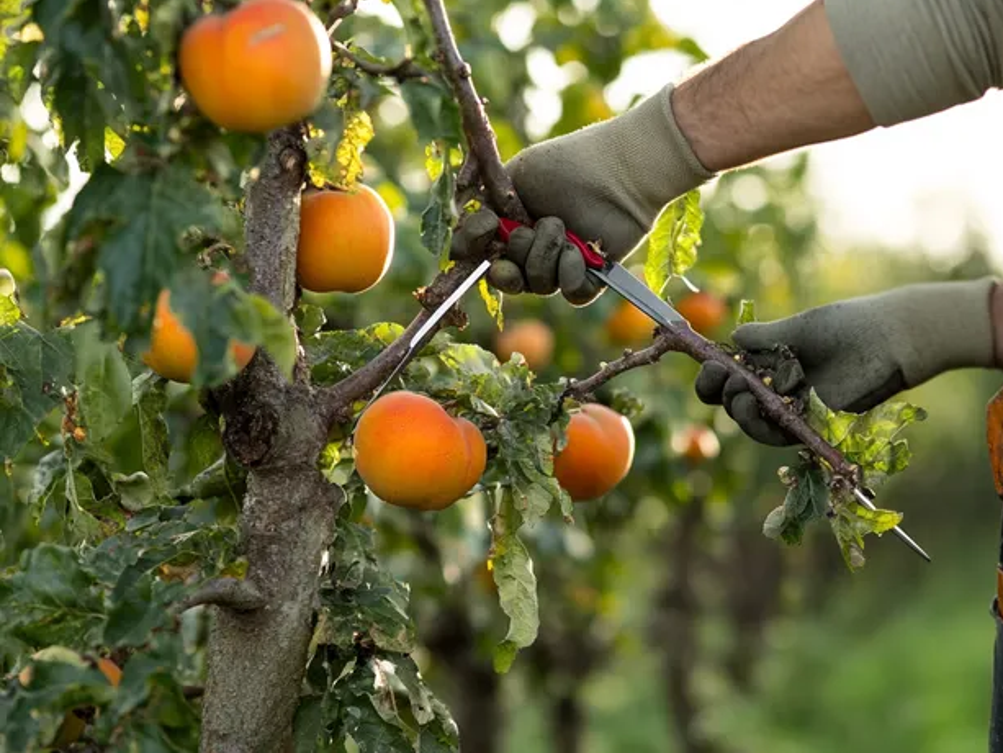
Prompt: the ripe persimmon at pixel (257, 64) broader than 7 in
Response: no

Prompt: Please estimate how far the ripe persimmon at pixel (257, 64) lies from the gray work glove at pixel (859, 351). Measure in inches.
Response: 25.1

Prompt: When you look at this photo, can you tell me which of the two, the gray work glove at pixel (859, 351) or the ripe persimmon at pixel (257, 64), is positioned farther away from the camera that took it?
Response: gray work glove

